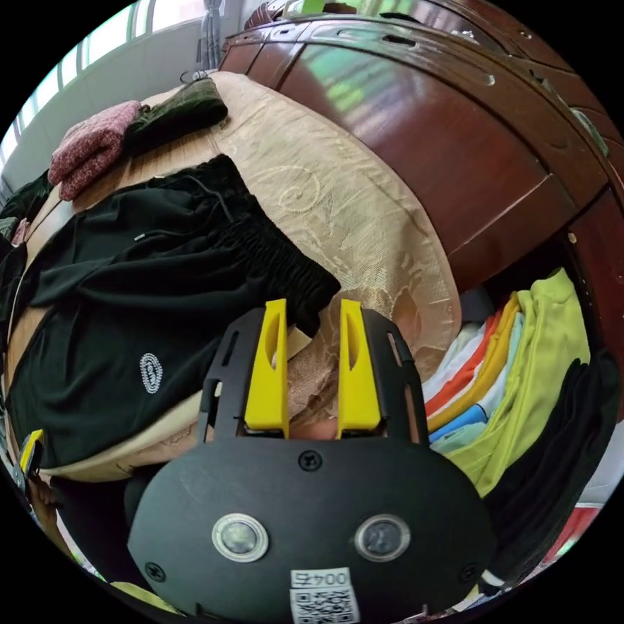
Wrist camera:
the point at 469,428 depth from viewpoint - 116 millimetres
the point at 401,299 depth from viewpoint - 223 millimetres
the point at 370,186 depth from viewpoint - 227 millimetres
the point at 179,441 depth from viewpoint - 195 millimetres
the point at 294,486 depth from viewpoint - 39 millimetres
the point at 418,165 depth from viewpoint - 210 millimetres
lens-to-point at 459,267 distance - 216 millimetres
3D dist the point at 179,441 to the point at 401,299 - 343 millimetres
